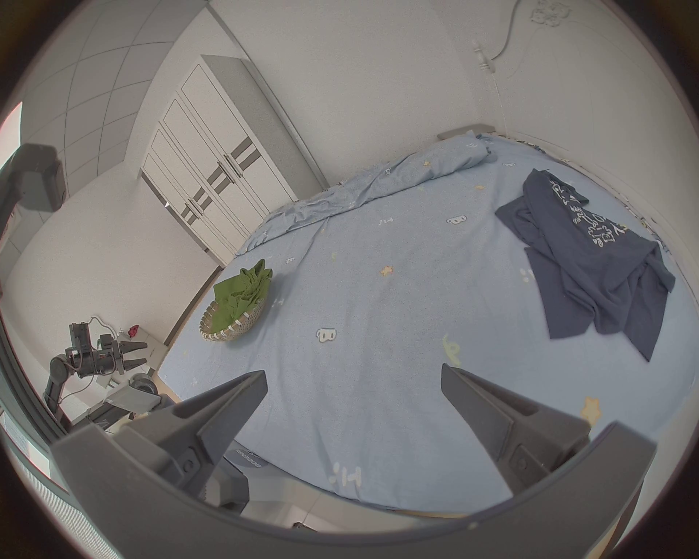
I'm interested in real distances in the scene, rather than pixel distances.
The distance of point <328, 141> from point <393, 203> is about 133.0 centimeters.
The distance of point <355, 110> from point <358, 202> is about 117.3 centimeters.
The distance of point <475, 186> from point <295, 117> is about 170.5 centimeters.
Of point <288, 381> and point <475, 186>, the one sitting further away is point <475, 186>.
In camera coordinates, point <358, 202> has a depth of 79.9 centimeters.
